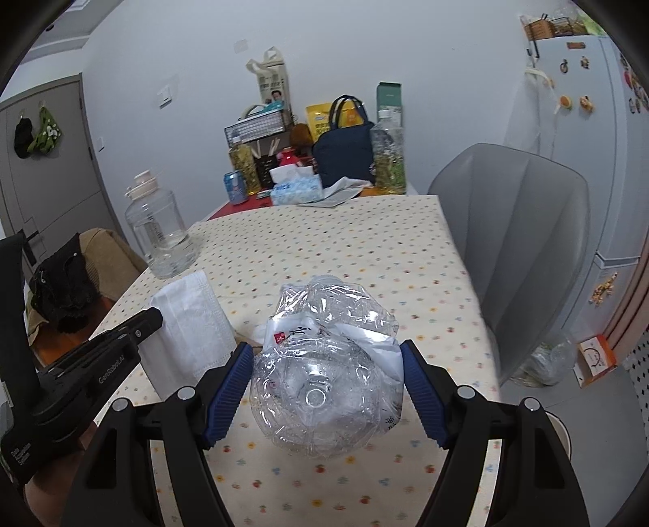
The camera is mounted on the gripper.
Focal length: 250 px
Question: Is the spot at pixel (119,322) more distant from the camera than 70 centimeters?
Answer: no

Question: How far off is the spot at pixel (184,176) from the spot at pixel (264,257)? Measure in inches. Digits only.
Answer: 41.1

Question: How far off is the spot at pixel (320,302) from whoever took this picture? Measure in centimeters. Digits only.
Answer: 12.1

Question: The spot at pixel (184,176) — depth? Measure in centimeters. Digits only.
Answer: 110.4

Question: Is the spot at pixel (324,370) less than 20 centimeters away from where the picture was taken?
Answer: yes

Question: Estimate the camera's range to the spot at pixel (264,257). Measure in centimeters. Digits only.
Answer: 44.8

